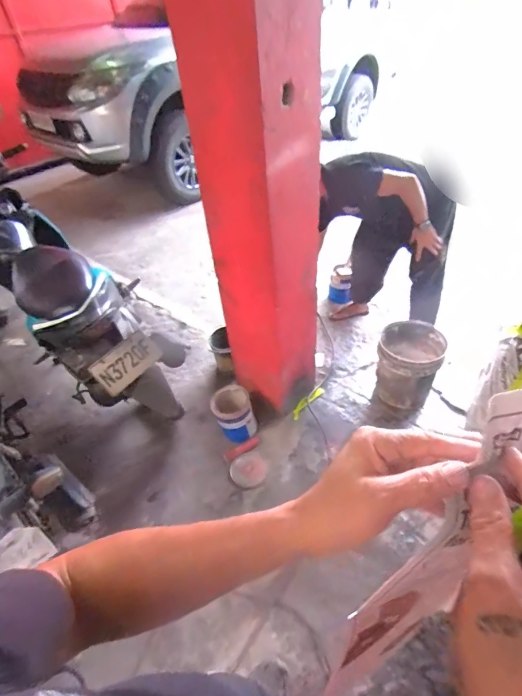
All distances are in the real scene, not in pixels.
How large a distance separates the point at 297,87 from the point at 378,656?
5.131 ft

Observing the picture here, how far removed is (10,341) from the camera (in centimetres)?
212.1

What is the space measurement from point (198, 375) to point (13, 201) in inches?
45.10

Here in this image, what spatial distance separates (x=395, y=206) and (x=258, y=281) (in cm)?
75.9

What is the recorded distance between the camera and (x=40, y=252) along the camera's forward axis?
1.597 m

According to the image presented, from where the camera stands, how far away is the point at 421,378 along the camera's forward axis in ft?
5.111

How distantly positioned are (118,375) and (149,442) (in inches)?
17.75

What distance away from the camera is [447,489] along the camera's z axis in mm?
269

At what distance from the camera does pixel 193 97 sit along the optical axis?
1.242 metres

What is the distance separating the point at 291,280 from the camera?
4.854 ft

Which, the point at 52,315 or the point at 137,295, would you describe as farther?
the point at 137,295

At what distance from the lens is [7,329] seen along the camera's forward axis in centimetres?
216.5

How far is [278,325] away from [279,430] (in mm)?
437

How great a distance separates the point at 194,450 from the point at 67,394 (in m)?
0.723

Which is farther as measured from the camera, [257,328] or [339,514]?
[257,328]

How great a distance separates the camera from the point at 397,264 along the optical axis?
1.963 metres

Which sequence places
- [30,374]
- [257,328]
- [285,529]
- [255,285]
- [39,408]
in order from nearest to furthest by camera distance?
[285,529], [255,285], [257,328], [39,408], [30,374]

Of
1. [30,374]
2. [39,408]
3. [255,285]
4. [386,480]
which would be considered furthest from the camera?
[30,374]

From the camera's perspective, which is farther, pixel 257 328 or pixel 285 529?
pixel 257 328

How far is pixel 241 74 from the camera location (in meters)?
1.311

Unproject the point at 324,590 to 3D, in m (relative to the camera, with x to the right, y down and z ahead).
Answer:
(0.206, 0.784, 1.246)

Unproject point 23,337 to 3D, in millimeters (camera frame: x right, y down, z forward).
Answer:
(-1330, -56, 2164)

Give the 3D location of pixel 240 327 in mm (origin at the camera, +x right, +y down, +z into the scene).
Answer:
(-88, -88, 1633)
